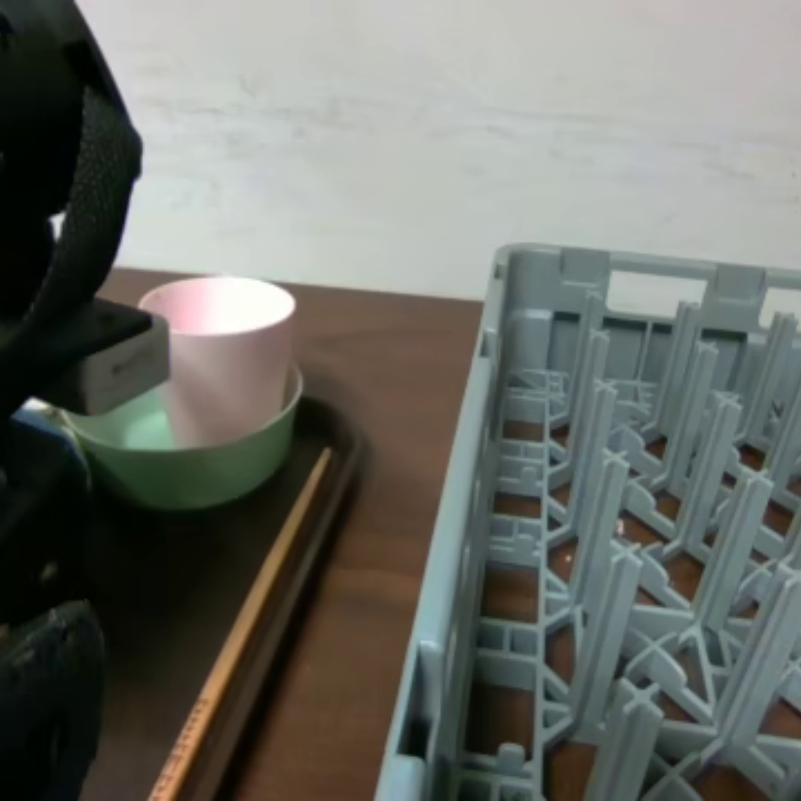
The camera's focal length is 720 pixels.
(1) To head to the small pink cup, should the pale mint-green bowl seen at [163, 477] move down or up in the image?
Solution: up
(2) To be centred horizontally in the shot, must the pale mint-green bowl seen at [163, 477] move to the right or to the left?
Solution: right
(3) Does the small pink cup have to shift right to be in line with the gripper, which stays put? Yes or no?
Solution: Yes
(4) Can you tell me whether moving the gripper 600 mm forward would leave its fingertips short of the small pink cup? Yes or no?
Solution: No
